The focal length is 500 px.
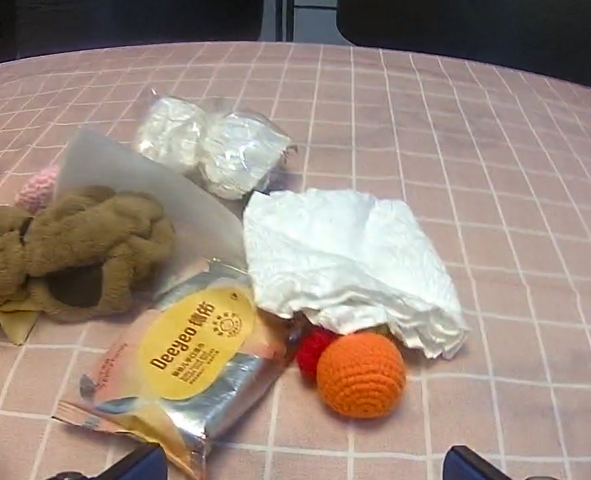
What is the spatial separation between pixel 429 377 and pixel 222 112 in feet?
0.769

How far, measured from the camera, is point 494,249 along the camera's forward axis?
338 millimetres

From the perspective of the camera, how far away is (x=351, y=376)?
0.218 m

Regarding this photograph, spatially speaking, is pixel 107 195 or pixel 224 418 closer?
pixel 224 418

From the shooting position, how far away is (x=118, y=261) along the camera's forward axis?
0.865ft

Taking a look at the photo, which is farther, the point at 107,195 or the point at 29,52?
the point at 29,52

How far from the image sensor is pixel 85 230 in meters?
0.257

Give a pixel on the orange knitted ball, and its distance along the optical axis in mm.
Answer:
[360,374], 218 mm

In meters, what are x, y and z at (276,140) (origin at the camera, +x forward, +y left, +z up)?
(0.358, 0.014, 0.072)

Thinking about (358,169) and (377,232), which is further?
(358,169)

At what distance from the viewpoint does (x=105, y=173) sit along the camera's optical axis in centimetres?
26.9

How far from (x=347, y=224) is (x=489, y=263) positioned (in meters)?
0.104

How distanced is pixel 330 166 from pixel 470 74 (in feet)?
1.018

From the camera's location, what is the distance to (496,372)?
0.847ft

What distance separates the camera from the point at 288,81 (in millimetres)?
545

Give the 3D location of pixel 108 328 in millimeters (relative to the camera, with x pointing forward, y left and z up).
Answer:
(278, 110, -49)

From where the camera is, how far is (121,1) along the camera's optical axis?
68.5 centimetres

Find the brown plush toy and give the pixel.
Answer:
(66, 255)

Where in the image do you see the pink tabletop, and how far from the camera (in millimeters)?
(550, 201), 389 millimeters

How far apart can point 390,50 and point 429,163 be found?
0.971 ft
